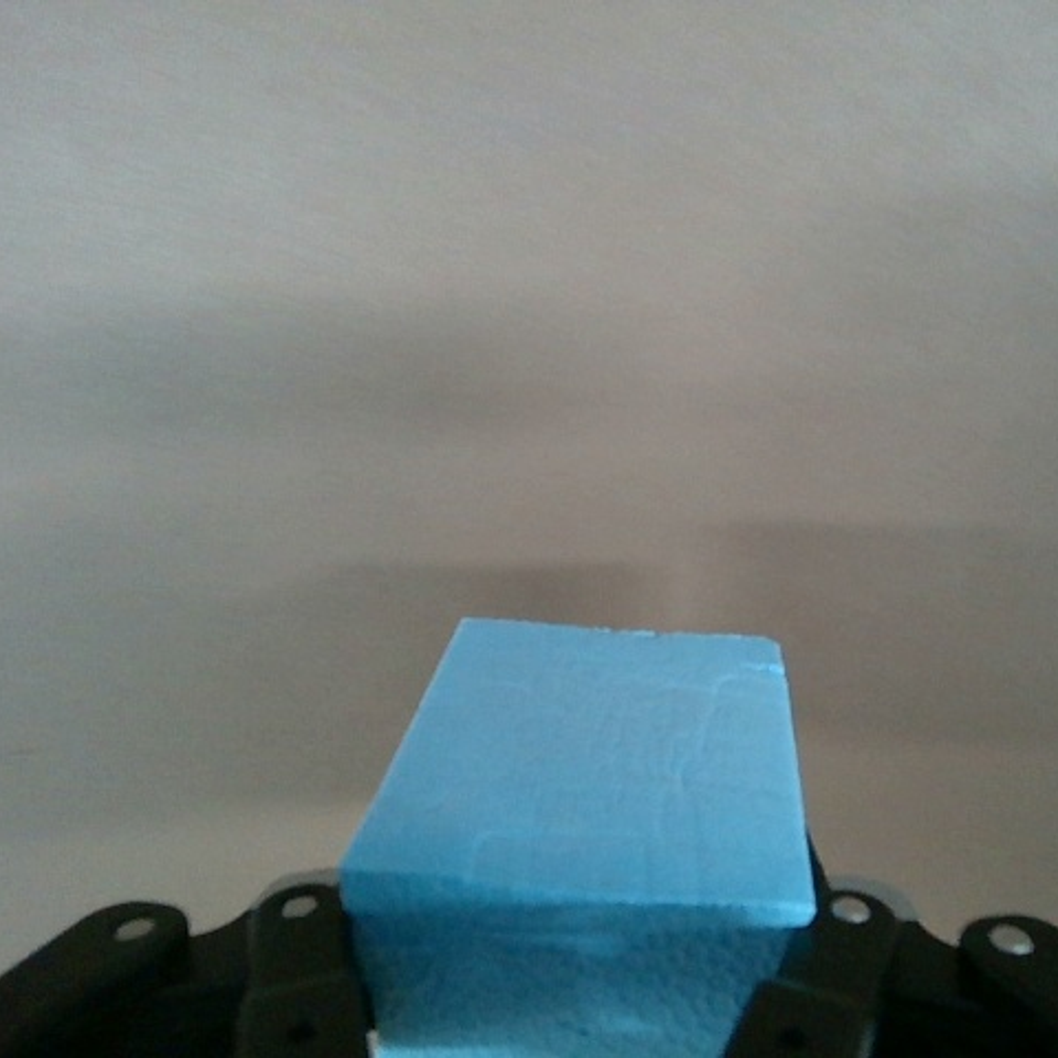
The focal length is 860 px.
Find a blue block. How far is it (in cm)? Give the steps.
Location: (576, 880)
Opposite edges: (355, 838), (805, 838)
Span in pixels = 805 - 355 = 450 px
Real span ≈ 5.9 cm
Depth = focal length × real span / span in pixels = 860 × 5.9 / 450 = 11.3 cm
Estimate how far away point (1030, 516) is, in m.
0.216
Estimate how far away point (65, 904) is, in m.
0.271
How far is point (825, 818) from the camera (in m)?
0.250
